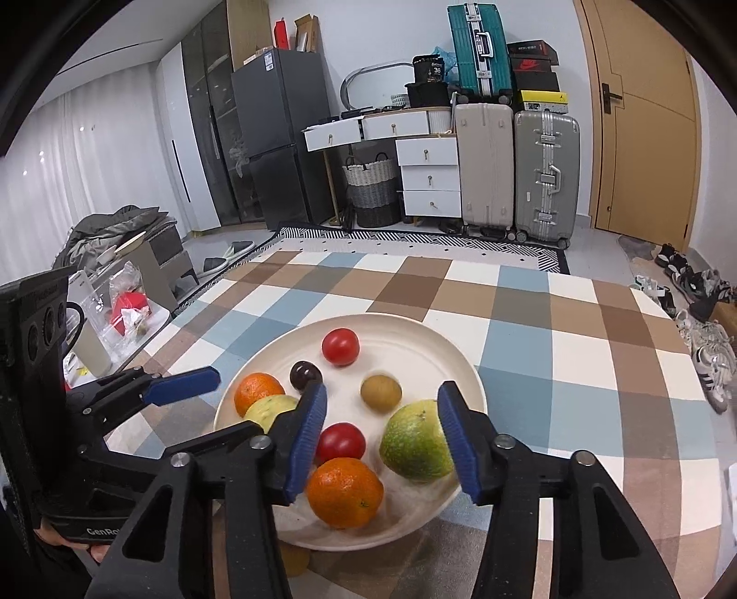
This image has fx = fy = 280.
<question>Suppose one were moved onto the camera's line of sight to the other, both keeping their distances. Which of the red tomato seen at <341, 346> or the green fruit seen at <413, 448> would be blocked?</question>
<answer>the red tomato</answer>
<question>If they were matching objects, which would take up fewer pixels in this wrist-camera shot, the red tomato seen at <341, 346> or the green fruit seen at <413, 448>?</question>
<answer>the red tomato</answer>
